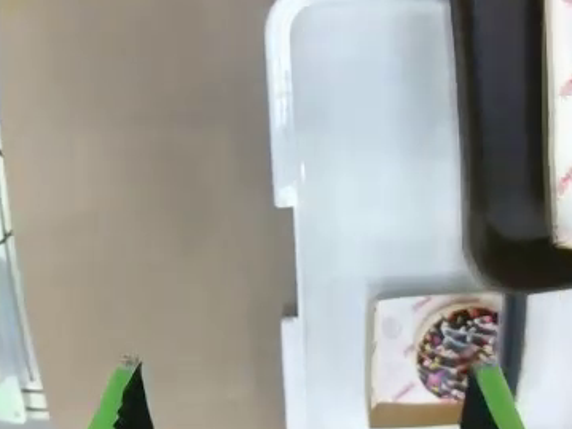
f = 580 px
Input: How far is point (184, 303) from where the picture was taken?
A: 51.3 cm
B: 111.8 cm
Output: A
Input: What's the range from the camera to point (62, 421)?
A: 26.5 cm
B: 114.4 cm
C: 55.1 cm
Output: C
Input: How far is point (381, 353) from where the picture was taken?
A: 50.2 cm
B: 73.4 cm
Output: A
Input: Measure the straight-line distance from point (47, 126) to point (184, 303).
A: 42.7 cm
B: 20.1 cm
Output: B
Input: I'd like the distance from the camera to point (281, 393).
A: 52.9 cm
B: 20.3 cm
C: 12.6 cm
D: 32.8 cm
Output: A
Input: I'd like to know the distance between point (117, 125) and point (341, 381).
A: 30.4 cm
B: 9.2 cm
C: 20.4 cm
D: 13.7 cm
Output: A
